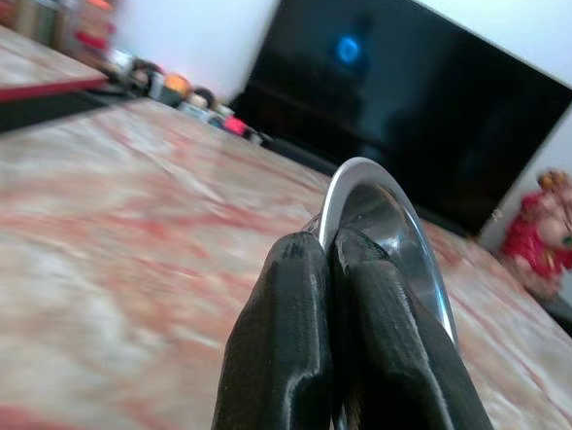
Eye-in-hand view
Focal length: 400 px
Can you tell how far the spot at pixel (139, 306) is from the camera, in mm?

301 millimetres

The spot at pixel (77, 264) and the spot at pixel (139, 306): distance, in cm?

6.4 centimetres

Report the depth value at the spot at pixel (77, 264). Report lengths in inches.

12.4 inches

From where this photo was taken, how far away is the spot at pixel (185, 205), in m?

0.483 metres

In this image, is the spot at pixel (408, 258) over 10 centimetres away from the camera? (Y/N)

Y

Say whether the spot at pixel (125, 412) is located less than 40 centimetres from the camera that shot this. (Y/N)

Y

